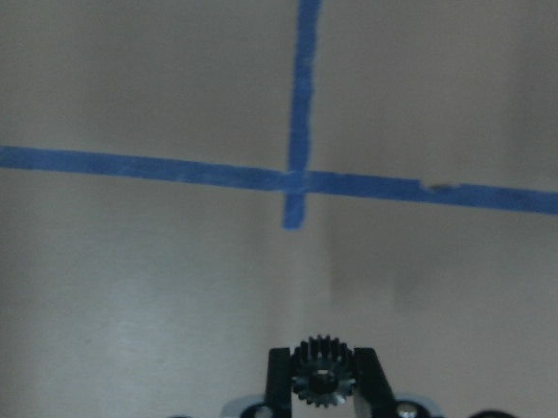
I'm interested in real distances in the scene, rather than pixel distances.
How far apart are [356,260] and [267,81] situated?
8.9cm

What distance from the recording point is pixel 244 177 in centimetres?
20.1

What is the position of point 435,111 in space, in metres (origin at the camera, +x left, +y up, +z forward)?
(-0.068, 0.042, 0.194)

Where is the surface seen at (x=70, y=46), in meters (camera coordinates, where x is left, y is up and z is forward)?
(0.093, 0.073, 0.202)

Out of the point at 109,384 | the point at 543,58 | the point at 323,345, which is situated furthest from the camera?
the point at 109,384

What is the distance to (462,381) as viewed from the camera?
201 mm

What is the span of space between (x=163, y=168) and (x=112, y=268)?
53mm

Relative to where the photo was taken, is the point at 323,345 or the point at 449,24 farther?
the point at 449,24

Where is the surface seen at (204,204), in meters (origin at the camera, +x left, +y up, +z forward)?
(0.034, 0.002, 0.203)

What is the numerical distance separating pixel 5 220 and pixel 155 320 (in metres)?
0.09

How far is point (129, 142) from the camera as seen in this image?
0.666 feet

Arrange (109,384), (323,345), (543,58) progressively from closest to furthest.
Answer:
(323,345)
(543,58)
(109,384)

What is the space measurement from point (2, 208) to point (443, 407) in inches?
8.86

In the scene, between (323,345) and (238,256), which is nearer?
(323,345)

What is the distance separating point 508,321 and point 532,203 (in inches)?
2.13

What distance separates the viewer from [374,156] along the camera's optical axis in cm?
19.7

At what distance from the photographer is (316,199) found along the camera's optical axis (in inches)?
7.85

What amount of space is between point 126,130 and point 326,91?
9.2cm

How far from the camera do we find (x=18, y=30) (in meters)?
0.20

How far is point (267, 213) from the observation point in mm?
201

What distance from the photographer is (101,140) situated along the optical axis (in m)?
0.20

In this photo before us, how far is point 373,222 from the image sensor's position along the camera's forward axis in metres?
0.20
